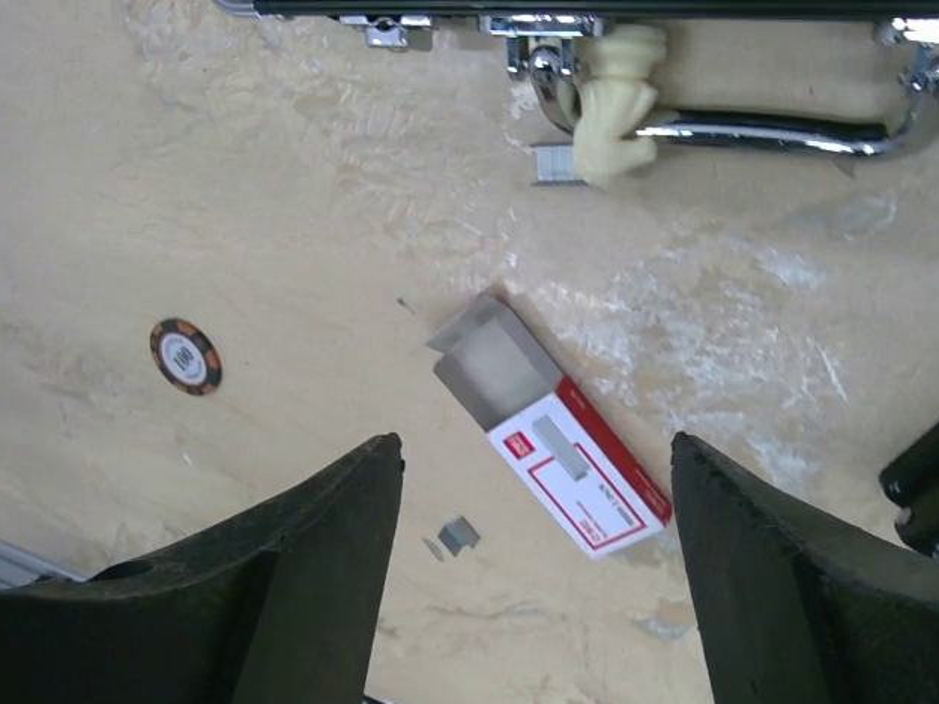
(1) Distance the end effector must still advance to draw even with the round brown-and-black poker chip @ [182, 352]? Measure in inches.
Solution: 5.3 inches
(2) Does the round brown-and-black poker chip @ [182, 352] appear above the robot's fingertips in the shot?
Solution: yes
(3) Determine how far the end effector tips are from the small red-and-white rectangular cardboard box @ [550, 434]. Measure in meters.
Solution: 0.092 meters
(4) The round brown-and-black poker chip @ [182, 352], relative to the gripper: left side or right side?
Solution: left
